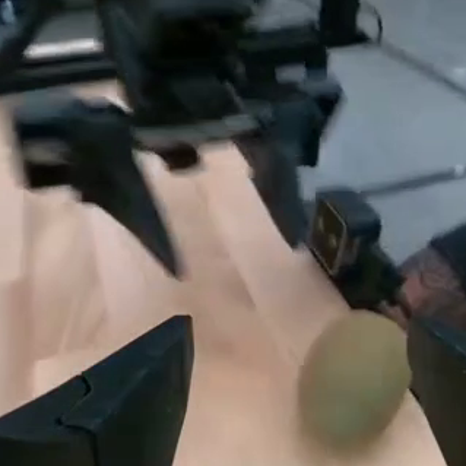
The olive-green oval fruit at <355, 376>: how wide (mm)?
50 mm

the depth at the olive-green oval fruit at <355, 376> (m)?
0.228 m

